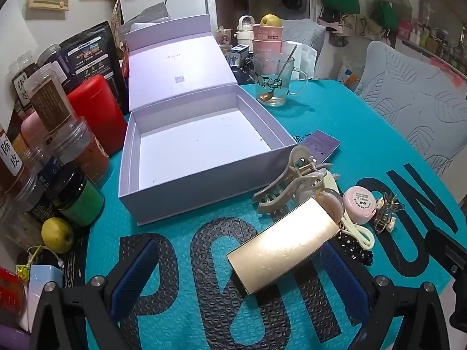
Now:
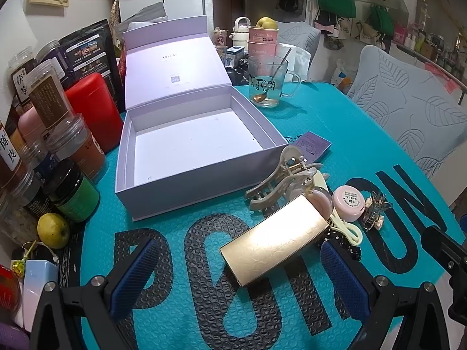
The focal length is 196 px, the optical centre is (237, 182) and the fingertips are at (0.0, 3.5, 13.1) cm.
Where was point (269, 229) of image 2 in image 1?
[278, 233]
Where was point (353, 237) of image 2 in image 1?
[364, 241]
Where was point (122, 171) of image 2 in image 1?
[126, 175]
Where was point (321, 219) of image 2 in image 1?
[331, 223]
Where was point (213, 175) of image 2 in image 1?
[220, 177]
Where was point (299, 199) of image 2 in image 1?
[310, 202]
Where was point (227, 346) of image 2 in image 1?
out of view
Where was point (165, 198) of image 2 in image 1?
[170, 202]
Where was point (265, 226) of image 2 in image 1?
[274, 230]
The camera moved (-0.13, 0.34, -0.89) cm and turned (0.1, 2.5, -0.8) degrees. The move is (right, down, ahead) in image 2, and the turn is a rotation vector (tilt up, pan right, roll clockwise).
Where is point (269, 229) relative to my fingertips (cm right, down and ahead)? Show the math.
In image 1: (278, 233)
Lens distortion: small
Without the rotation = (278, 233) rotated by (-0.1, -2.5, 0.8) degrees = (268, 233)
Disparity in y = 233 - 229 = 4 px, too small to triangulate
Depth: about 17.7 cm
Right of the camera: about 2.9 cm
Down from the camera: about 4.4 cm
From the fingertips = (right, down, depth) - fingertips = (2.9, 4.4, 17.7) - (0.0, 3.5, 13.1) = (2.9, 0.9, 4.6) cm
Between the fingers? no
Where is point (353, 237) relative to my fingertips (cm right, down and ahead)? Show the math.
In image 1: (364, 241)
Lens distortion: too large to triangulate
Depth: about 17.9 cm
Right of the camera: about 12.5 cm
Down from the camera: about 6.0 cm
From the fingertips = (right, down, depth) - fingertips = (12.5, 6.0, 17.9) - (0.0, 3.5, 13.1) = (12.5, 2.5, 4.8) cm
Between the fingers? no
